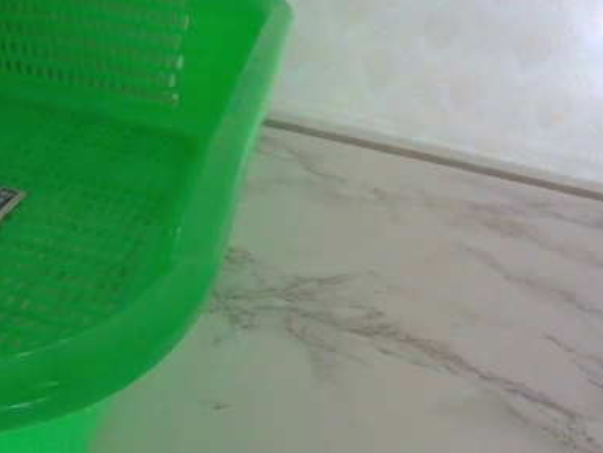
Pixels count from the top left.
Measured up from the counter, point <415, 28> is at 8.3 cm.
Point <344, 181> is 0.0 cm above the counter.
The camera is 18.6 cm above the counter.
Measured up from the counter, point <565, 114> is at 4.9 cm.
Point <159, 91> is 2.5 cm above the counter.
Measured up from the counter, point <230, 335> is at 0.0 cm.
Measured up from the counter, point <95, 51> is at 4.0 cm.
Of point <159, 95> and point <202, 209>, point <159, 95> is lower.
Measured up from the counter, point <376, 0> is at 9.4 cm.
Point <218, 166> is 9.5 cm above the counter.
